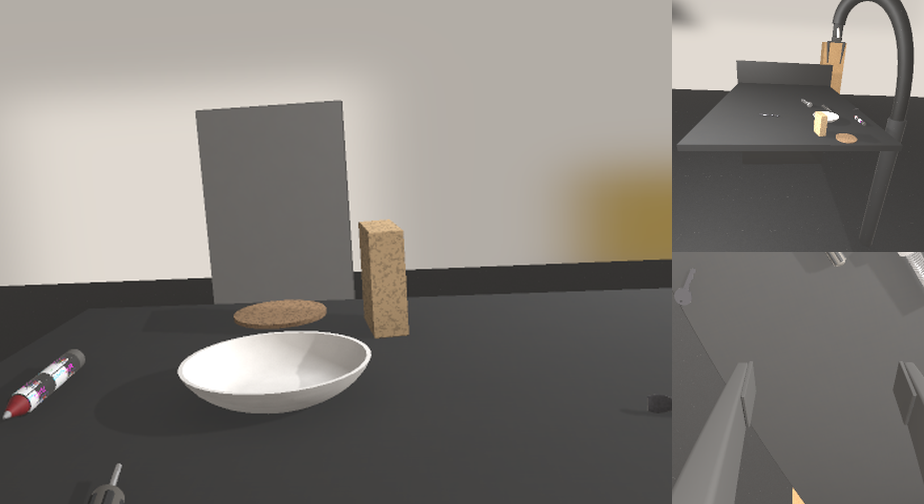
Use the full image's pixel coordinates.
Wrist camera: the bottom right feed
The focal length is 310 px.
Farther one, the spot at pixel (830, 316) or the spot at pixel (773, 431)? The spot at pixel (773, 431)
whether the spot at pixel (864, 441) is farther from the viewer than the bolt at (920, 265)
Write 1 for yes and 0 for no. 1
Depth to the spot at pixel (824, 467), please. 24.5 inches
